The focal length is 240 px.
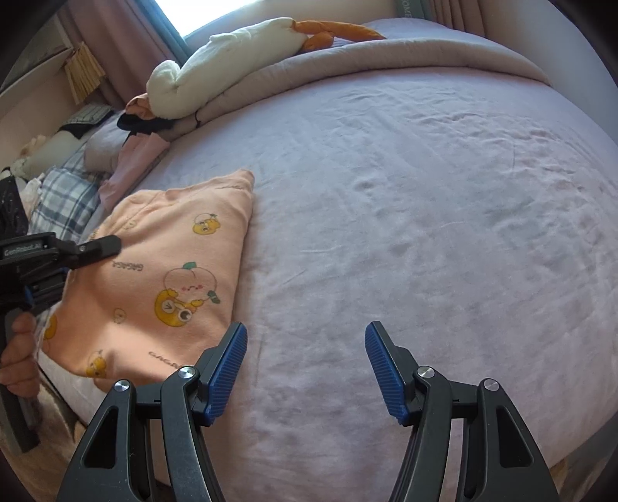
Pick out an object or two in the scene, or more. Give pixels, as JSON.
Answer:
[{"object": "rolled duvet", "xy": [386, 57]}, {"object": "white plush toy", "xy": [231, 65]}]

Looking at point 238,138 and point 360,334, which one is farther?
point 238,138

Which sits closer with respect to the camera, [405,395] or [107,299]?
[405,395]

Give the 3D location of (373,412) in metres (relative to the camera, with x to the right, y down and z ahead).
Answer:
(0.038, 0.086, 0.117)

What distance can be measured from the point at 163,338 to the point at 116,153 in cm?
93.6

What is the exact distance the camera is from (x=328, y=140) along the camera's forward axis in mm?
286

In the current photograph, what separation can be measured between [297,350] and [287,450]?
0.227 feet

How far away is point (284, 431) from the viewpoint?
12.4cm

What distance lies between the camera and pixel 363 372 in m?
0.131

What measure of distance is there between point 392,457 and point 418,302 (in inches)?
3.94

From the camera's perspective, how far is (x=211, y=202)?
8.01 inches

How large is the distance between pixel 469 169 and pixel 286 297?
0.715 ft

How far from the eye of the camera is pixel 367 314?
15.0cm

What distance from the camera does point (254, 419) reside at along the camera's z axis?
0.133 meters

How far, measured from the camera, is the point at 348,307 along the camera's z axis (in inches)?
6.18

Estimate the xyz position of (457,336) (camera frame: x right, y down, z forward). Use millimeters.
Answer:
(93, 44, 123)

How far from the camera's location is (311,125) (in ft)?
1.083

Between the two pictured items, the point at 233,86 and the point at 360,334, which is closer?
the point at 360,334
